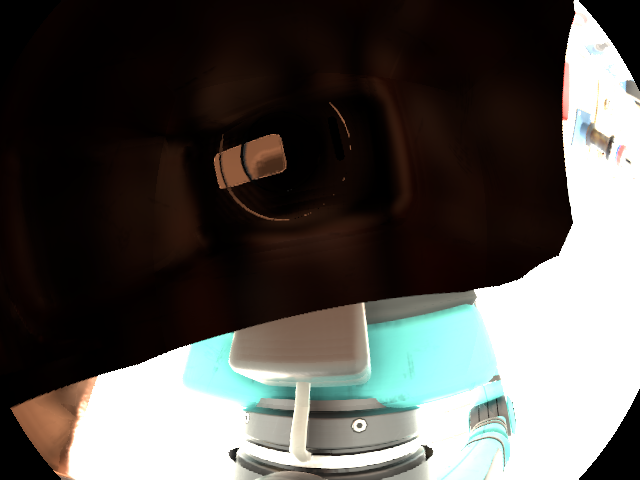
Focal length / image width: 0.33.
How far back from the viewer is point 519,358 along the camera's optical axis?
1253mm

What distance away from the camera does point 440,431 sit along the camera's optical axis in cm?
171.9

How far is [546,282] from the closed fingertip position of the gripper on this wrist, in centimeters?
210.8

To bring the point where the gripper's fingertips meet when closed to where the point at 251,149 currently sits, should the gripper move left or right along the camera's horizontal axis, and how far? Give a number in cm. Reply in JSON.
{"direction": "left", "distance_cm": 2.7}

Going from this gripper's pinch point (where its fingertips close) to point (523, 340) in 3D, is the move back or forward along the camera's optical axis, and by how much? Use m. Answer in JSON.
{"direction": "forward", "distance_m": 1.093}

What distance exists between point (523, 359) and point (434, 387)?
260.7 centimetres

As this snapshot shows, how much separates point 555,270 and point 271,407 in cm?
207.0

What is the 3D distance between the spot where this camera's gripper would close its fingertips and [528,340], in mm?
2466

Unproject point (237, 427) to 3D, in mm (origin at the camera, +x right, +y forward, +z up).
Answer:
(-1333, 2298, -3029)

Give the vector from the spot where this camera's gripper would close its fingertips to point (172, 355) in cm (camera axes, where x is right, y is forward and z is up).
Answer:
(-180.3, 172.5, -143.4)

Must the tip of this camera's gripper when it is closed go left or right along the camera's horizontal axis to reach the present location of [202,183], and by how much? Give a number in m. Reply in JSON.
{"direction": "left", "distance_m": 0.046}

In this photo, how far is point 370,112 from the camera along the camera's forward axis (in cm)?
5.1

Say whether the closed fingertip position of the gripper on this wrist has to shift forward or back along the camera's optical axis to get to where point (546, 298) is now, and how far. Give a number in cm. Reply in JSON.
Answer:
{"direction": "forward", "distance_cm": 84.7}

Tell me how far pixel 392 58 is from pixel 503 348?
292.8 centimetres

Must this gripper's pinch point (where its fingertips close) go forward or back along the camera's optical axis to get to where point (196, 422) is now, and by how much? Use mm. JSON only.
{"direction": "forward", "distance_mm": 1585}

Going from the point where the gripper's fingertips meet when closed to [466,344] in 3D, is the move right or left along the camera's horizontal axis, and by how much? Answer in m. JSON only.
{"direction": "right", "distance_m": 0.036}

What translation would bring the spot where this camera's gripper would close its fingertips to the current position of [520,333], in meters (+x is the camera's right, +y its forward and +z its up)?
(2.033, 1.161, -0.977)

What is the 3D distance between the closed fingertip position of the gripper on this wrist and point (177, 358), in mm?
2936

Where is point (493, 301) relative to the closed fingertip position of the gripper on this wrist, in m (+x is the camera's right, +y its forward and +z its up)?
(2.093, 1.737, -0.770)

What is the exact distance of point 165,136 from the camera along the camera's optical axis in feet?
0.147
